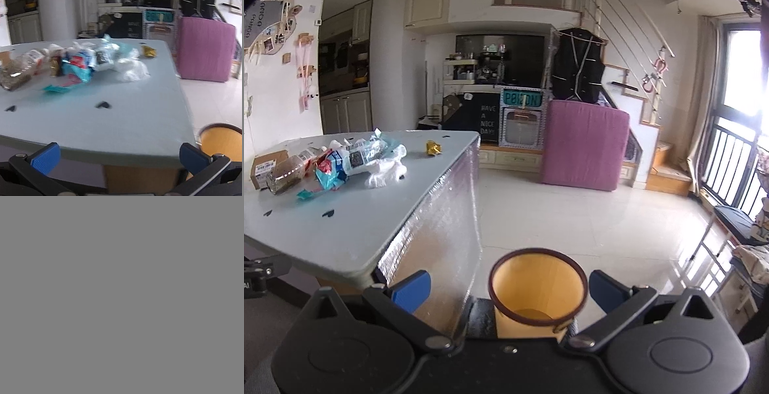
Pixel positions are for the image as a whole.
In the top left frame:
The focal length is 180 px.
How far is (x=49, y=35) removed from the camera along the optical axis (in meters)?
2.310

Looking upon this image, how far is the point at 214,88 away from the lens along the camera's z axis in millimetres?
1923

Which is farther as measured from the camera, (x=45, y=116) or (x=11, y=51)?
(x=11, y=51)

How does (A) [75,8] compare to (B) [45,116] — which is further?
(A) [75,8]

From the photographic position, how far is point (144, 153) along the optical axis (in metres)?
0.230

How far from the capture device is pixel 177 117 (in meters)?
0.293

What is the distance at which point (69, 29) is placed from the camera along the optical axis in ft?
7.538

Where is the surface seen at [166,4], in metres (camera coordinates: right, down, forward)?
(0.596, -1.226, 2.093)

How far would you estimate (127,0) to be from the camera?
2078 millimetres

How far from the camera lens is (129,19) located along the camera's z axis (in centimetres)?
214.7

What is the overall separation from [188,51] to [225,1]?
33.59 inches

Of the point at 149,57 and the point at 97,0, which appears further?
the point at 97,0

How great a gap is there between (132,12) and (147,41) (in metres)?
1.536

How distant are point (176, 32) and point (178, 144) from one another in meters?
2.094

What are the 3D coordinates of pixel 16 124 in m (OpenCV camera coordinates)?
(-0.187, 0.046, 0.284)

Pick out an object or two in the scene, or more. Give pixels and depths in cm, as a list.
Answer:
- grey table [71,119]: 29.8 cm
- plastic bottle [17,71]: 39.3 cm
- gold wrapper [149,51]: 57.2 cm
- white plastic bag [131,71]: 42.0 cm

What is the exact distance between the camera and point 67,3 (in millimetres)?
2096
